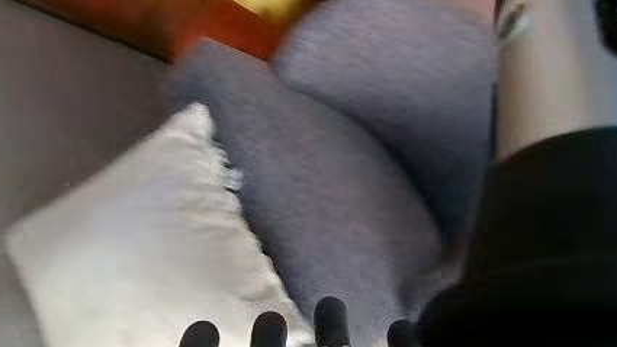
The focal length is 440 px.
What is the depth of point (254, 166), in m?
0.68
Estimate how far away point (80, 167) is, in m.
0.92
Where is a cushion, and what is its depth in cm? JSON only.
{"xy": [150, 275], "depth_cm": 56.4}
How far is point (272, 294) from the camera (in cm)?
57.9
